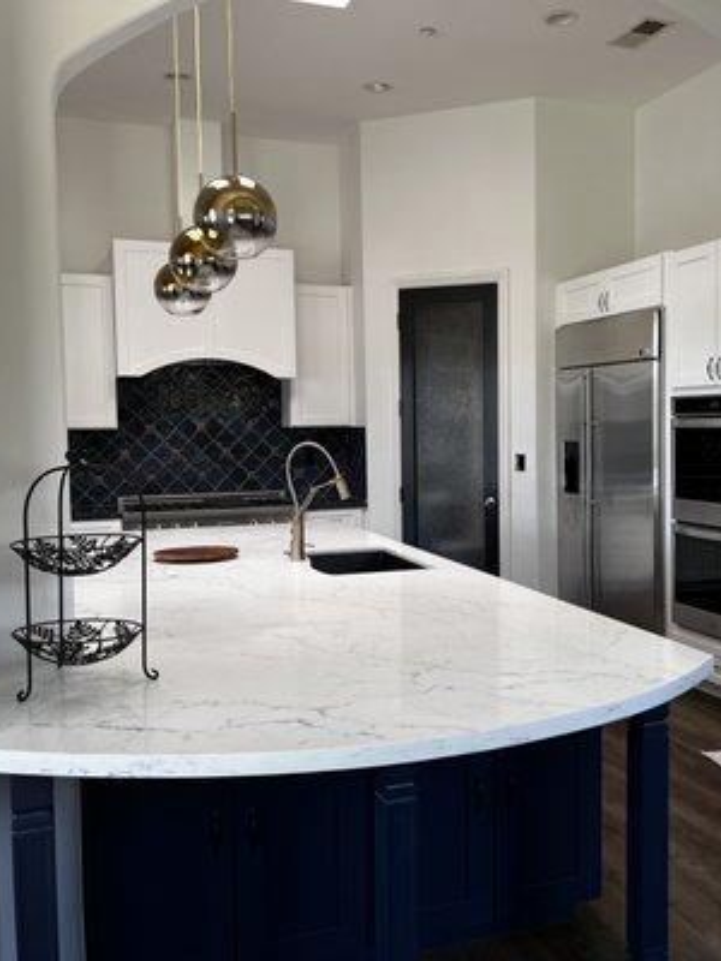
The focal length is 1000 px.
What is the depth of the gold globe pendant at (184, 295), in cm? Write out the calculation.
Endpoints: (155, 274), (204, 310)
True size ≈ 23.7 cm
Apparent size = √((204 - 155)² + (310 - 274)²) = 61 px
Depth = focal length × true size / apparent size = 1000 × 23.7 / 61 = 388.5 cm
